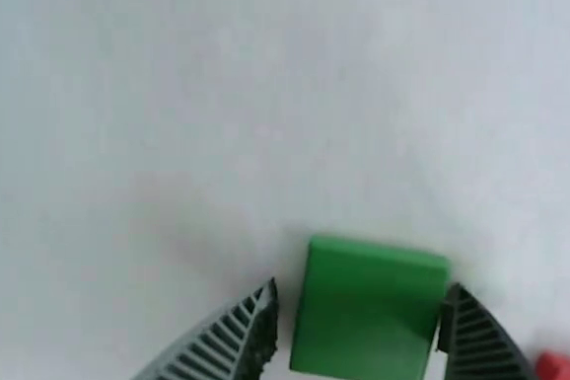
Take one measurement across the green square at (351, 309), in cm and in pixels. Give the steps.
Actual size ~ 3.8 cm
Edges: (301, 301), (436, 324)
Size in pixels = sqrt((436 - 301)**2 + (324 - 301)**2) = 137 px
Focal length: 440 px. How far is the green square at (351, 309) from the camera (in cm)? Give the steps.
Distance = focal length * actual size / size in pixels = 440 * 3.8 / 137 = 12.2 cm
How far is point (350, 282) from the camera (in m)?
0.122
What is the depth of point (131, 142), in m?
0.123
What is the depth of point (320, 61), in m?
0.115
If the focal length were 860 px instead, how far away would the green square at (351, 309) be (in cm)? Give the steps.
Distance = focal length * actual size / size in pixels = 860 * 3.8 / 137 = 23.9 cm
